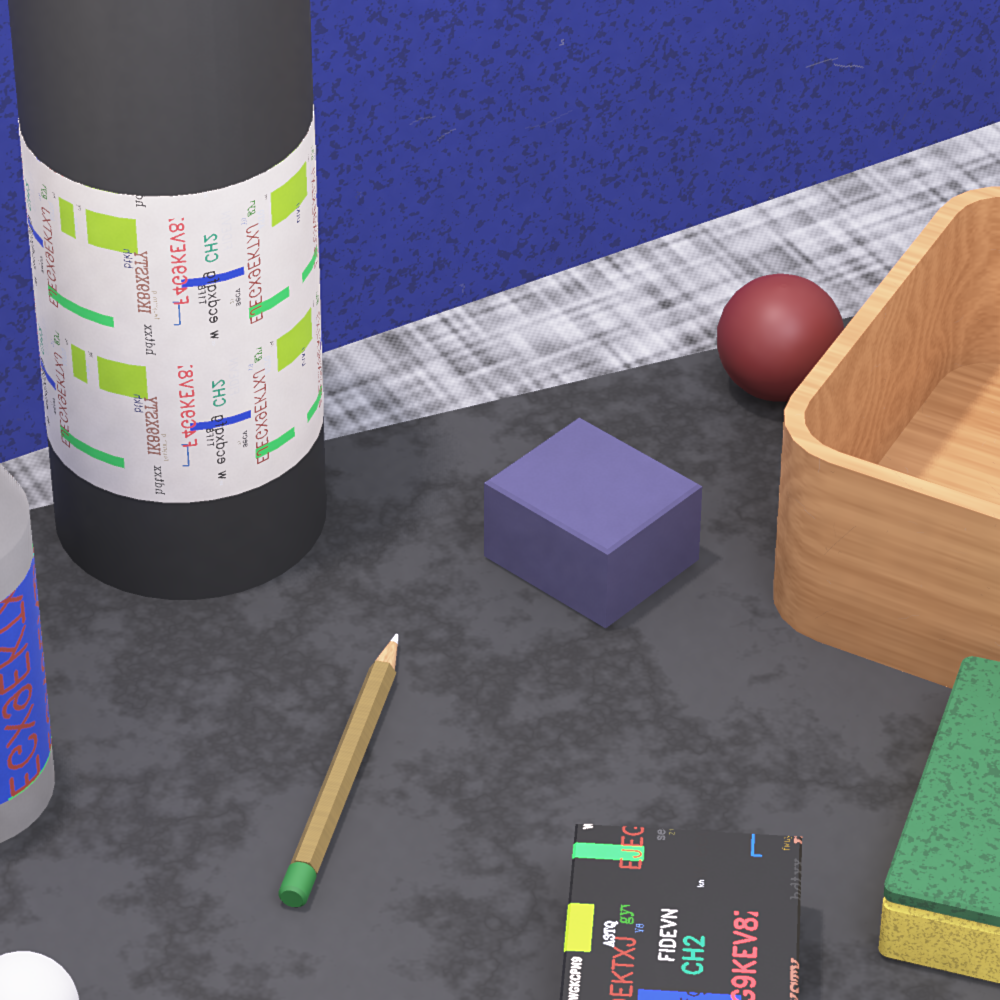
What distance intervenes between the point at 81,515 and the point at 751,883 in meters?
0.26

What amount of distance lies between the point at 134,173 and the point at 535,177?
2.215 ft

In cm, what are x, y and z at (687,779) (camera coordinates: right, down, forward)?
(5.6, 8.4, 116.4)

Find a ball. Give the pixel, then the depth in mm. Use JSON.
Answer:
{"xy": [776, 334], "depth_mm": 1276}

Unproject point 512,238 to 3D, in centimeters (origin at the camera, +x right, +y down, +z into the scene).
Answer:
(0.6, -12.1, 179.9)

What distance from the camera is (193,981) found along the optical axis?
1099mm

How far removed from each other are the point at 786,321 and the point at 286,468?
18.0 centimetres

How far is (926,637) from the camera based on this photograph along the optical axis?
1.19 m

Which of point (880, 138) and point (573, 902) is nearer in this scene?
point (573, 902)

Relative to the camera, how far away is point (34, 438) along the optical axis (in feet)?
5.63

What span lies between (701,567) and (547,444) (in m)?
0.06

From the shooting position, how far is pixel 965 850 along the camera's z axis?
1.10 meters

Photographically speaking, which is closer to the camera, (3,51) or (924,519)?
(924,519)

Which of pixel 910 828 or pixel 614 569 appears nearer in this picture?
pixel 910 828

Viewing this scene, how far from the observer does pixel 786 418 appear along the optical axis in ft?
3.88

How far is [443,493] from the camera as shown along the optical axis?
126.7 centimetres

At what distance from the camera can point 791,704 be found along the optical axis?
1.19m

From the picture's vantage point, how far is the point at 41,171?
114.3 centimetres

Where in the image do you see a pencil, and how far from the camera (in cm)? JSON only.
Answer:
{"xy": [339, 779], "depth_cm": 115.1}
